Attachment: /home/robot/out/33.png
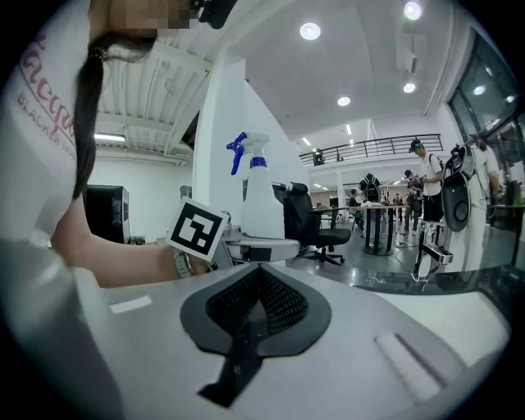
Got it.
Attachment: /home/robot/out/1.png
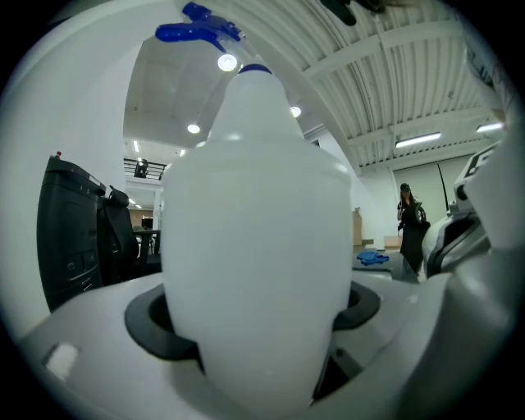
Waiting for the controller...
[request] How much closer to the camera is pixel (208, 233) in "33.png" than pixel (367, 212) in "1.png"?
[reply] 3.21 m
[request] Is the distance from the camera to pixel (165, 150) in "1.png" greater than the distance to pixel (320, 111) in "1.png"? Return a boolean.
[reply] true
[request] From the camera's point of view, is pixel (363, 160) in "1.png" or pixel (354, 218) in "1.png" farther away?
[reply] pixel (354, 218) in "1.png"
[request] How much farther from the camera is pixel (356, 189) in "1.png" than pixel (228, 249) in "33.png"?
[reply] 3.47 m
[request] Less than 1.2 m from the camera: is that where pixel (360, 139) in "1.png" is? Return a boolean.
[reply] false
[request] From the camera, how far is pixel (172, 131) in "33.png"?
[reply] 1.88 m
